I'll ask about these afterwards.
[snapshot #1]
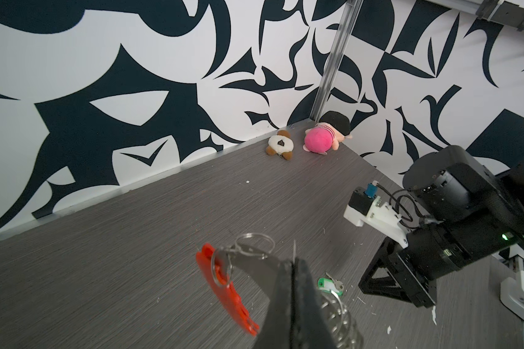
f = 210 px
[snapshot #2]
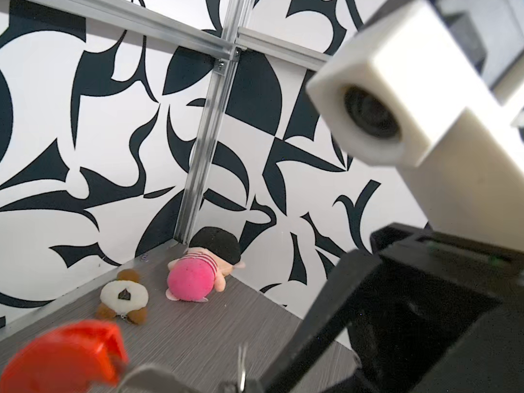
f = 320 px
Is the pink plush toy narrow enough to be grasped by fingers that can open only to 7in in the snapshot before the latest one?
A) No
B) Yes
B) Yes
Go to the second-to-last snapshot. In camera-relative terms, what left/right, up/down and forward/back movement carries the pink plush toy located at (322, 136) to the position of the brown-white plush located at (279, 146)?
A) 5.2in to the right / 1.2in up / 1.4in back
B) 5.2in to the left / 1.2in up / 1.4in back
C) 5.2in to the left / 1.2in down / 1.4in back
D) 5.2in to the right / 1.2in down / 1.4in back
C) 5.2in to the left / 1.2in down / 1.4in back
